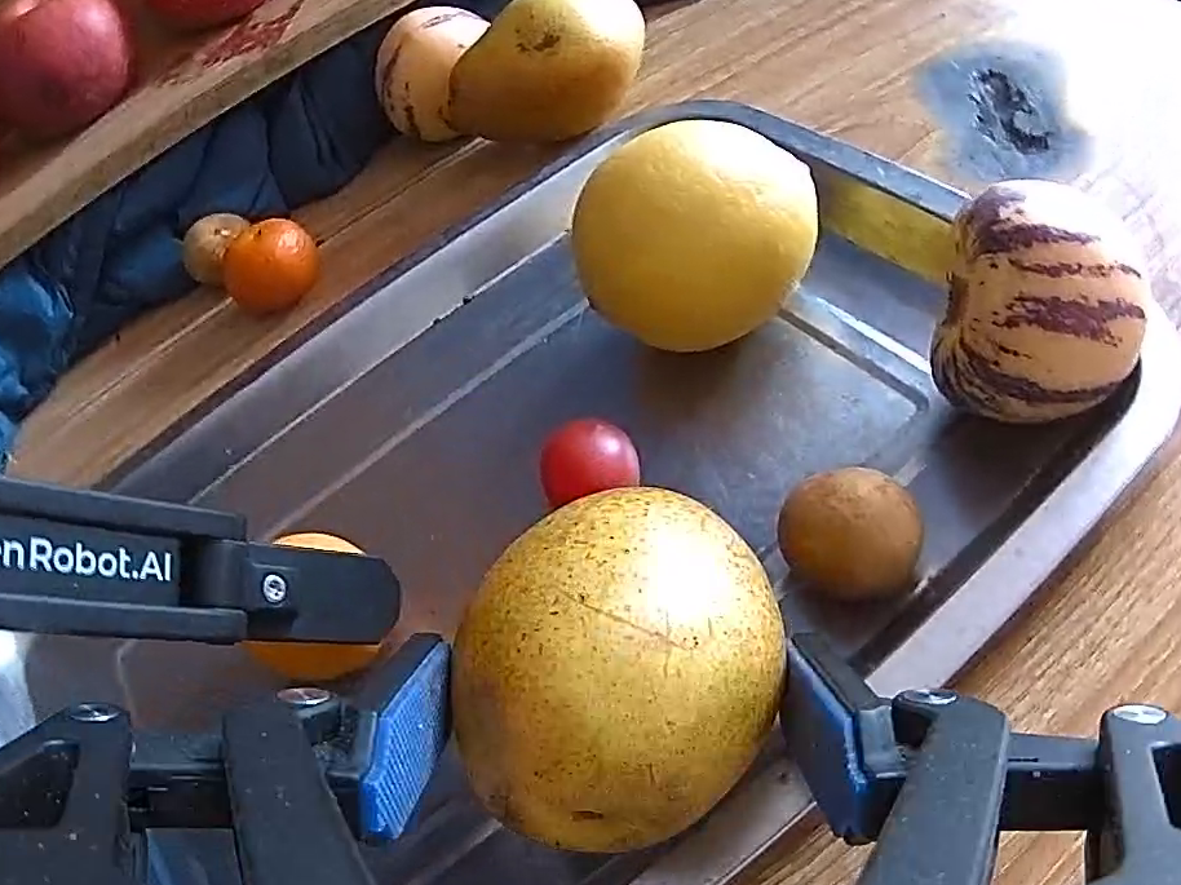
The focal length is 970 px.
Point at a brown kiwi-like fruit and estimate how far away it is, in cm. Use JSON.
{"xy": [846, 526], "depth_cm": 17.9}
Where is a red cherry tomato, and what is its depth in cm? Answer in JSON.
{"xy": [588, 456], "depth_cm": 21.1}
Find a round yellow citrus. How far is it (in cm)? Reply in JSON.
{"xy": [695, 229], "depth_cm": 21.7}
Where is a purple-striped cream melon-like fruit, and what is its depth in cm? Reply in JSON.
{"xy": [1040, 333], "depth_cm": 17.4}
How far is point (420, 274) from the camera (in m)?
0.286
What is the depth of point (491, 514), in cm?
23.3
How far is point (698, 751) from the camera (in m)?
0.115
